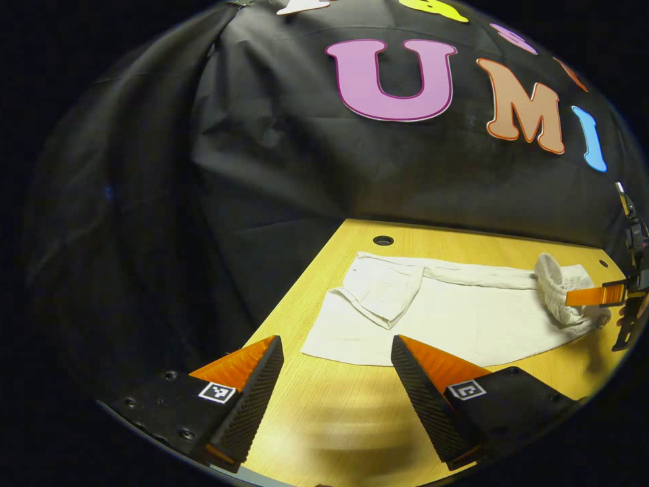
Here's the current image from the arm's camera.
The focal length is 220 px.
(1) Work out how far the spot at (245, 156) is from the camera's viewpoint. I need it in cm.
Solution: 53.5 cm
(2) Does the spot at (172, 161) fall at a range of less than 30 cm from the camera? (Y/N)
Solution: N
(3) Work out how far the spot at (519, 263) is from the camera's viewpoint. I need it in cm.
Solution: 38.3 cm
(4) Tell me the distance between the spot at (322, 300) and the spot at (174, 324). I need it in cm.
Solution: 47.8 cm
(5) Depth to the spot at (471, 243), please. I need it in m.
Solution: 0.499 m
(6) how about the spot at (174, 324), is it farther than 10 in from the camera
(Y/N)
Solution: Y
